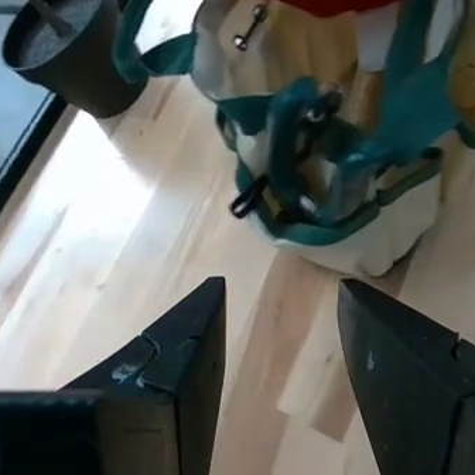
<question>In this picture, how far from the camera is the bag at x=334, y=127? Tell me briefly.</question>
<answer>Around 0.167 m.</answer>
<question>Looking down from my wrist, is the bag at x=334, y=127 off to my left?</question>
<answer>No</answer>
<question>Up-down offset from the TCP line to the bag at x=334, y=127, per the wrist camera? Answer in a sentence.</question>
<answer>Move 0.031 m up.</answer>
